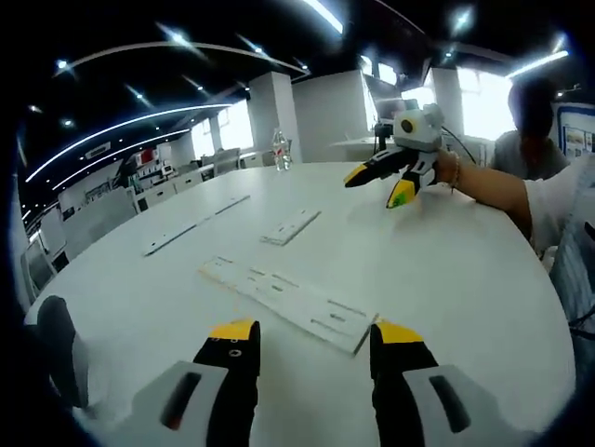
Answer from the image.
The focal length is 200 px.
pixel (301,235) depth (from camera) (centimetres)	26.2
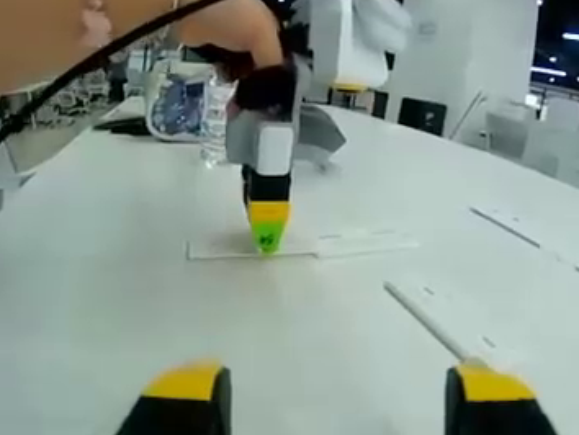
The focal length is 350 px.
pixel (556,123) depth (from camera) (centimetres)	175.2
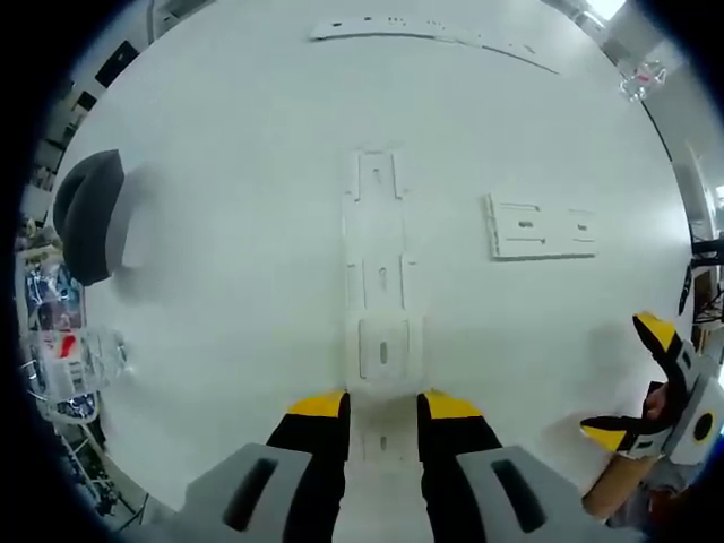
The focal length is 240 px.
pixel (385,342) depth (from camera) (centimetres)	12.5
